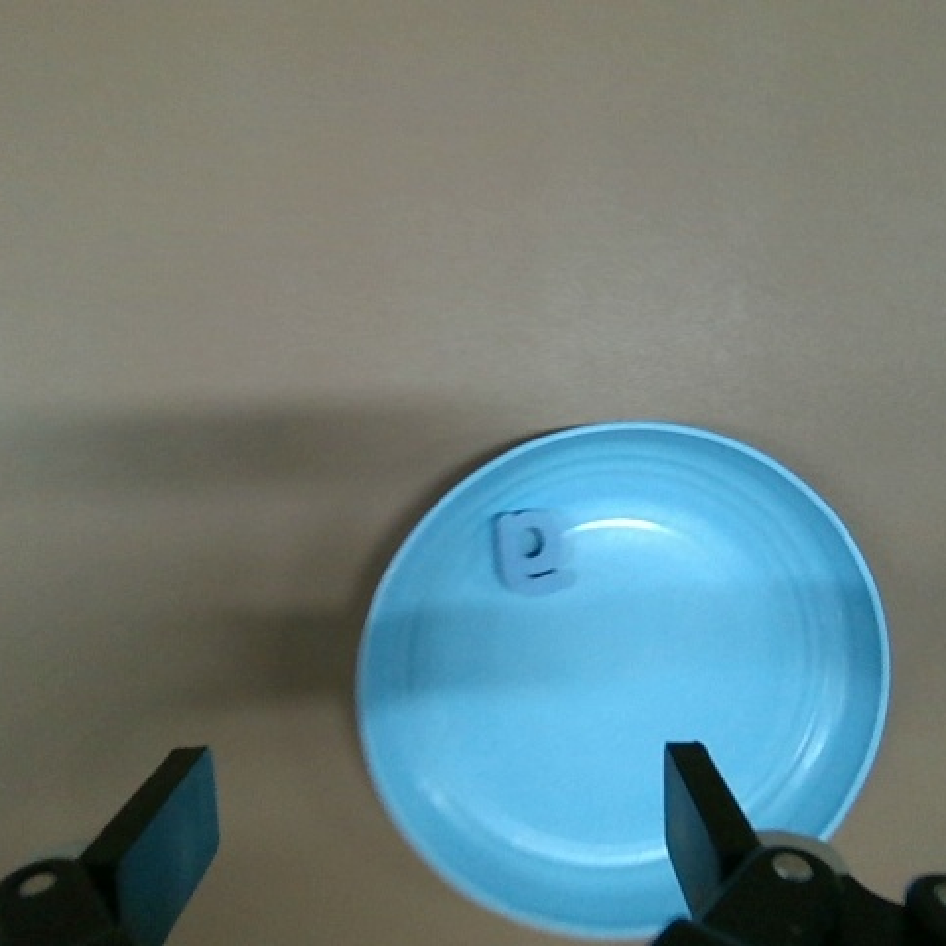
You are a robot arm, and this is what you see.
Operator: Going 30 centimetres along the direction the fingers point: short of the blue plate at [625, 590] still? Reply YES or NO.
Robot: NO
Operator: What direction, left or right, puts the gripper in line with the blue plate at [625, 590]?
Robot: right
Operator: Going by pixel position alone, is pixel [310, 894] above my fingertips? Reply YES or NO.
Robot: NO
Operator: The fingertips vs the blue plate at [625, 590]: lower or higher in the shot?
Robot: lower
